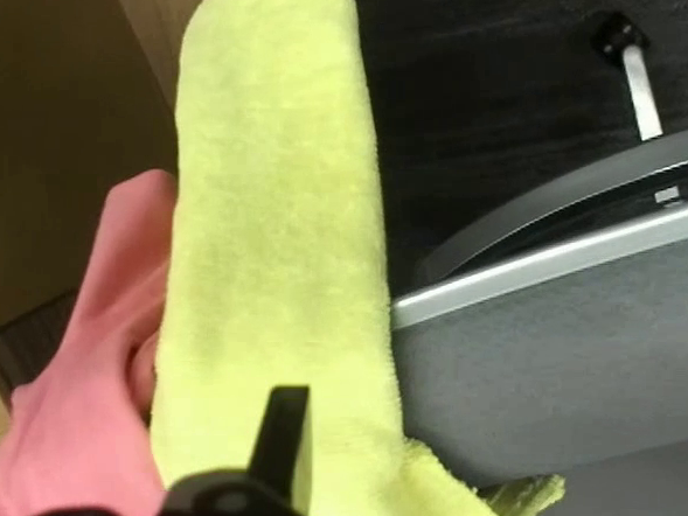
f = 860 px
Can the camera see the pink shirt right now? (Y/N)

Y

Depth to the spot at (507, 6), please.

125.6 cm

